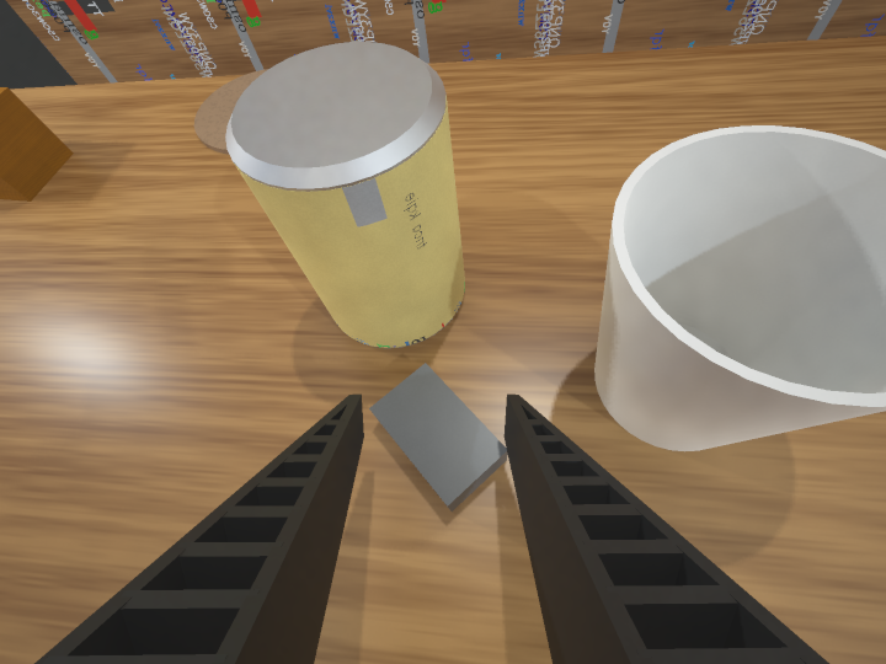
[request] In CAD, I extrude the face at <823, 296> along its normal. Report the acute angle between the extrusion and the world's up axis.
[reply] Roughly 81 degrees
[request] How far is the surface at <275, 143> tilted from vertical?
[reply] Roughly 90 degrees
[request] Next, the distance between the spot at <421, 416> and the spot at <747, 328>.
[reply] Roughly 14 centimetres
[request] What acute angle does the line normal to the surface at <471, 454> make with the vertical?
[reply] Roughly 0 degrees
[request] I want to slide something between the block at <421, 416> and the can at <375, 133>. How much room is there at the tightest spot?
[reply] Roughly 2 centimetres
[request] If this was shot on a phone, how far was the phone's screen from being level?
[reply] Roughly 30 degrees
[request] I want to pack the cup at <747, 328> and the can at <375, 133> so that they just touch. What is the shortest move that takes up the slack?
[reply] Roughly 6 centimetres
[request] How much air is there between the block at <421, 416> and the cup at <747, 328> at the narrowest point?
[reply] Roughly 5 centimetres
